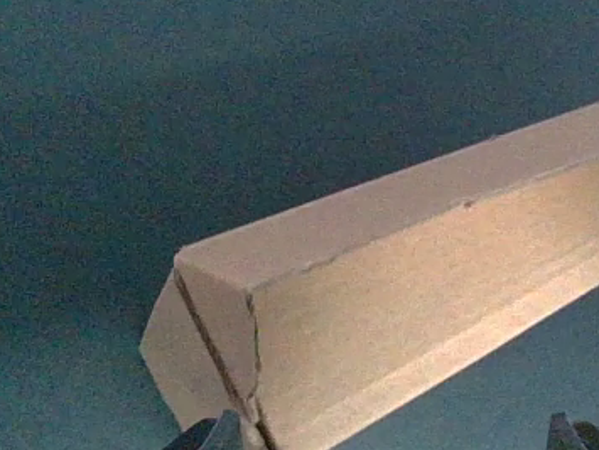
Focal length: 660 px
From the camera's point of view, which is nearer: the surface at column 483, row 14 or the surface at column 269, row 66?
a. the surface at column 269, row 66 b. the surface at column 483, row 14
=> a.
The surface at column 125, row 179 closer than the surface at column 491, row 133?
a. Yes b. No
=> a.
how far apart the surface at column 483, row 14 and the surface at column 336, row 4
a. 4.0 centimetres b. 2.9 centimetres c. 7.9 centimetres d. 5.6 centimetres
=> c.
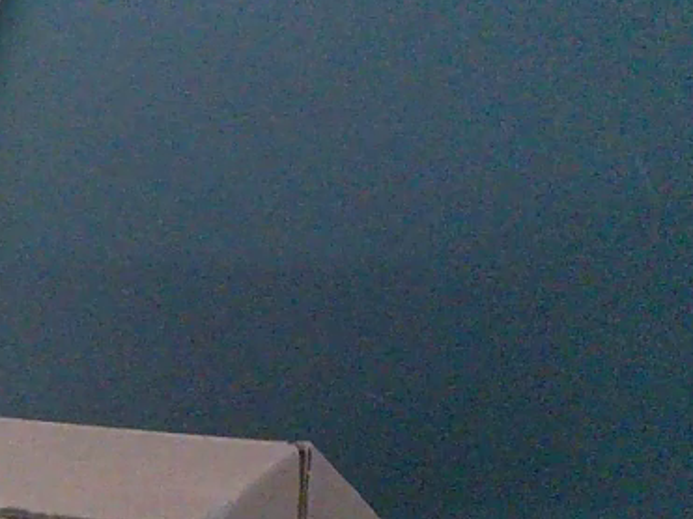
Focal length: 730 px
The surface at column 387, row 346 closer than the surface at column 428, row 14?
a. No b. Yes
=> b.
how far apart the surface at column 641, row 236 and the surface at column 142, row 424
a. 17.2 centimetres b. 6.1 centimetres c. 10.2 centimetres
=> a.
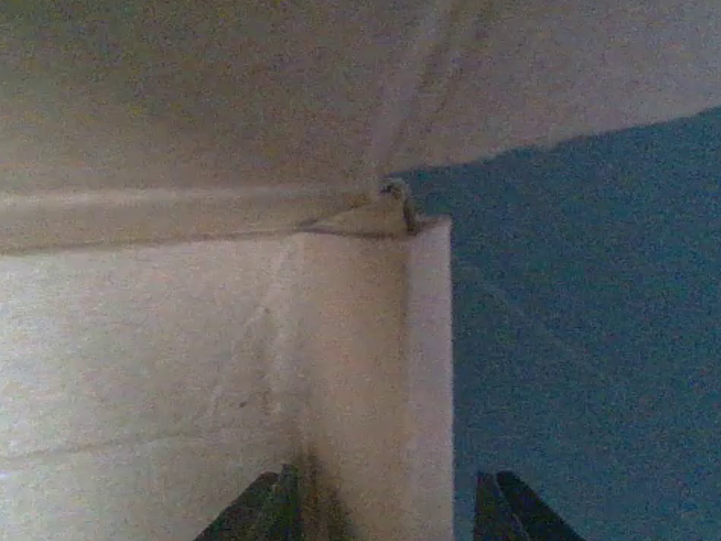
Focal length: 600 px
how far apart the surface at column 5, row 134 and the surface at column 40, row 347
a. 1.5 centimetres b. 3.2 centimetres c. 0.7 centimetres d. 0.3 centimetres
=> b.
